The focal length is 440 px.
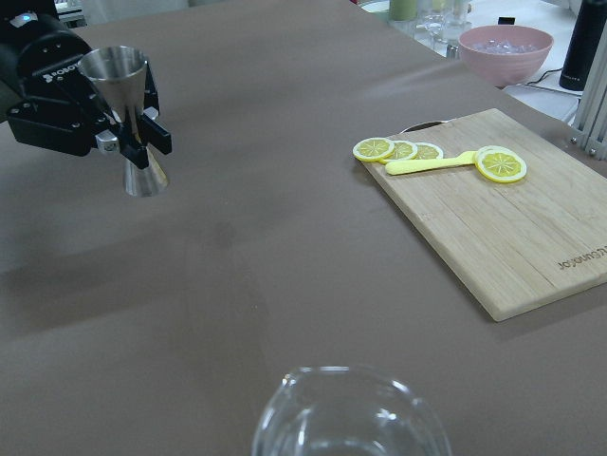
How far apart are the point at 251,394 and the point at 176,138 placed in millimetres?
498

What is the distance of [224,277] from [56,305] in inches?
7.17

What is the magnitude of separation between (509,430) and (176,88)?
0.84 m

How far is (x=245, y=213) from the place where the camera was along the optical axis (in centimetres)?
56.8

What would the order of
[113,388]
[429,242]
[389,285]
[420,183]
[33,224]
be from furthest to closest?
1. [33,224]
2. [420,183]
3. [429,242]
4. [389,285]
5. [113,388]

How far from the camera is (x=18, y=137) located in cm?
34.5

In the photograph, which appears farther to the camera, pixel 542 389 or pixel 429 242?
pixel 429 242

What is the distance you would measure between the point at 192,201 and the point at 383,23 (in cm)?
78.5

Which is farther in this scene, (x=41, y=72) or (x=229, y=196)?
(x=229, y=196)

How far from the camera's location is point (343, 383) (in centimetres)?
37.3

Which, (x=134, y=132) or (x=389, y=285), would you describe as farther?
(x=389, y=285)

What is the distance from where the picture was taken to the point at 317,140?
694mm

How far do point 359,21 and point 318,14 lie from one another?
145mm

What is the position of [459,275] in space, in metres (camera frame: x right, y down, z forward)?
(0.157, 0.049, 0.445)

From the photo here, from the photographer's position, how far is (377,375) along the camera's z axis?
37.7 cm

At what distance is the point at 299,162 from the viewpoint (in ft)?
2.12

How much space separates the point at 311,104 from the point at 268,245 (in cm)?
37.0

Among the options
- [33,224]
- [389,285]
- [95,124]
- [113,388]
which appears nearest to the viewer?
[95,124]

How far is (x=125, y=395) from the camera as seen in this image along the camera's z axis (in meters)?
0.38

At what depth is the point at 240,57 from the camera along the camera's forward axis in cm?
101.2

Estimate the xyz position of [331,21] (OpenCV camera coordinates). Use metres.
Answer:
(0.072, -0.545, 1.166)

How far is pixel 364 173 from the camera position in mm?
610

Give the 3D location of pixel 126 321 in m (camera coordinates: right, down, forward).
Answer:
(-0.182, 0.097, 0.448)
